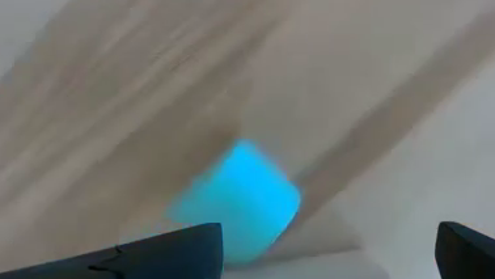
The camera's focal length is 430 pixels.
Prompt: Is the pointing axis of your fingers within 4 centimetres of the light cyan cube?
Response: Yes.

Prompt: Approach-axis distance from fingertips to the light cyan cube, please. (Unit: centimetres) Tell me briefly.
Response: Approximately 3.2 centimetres.

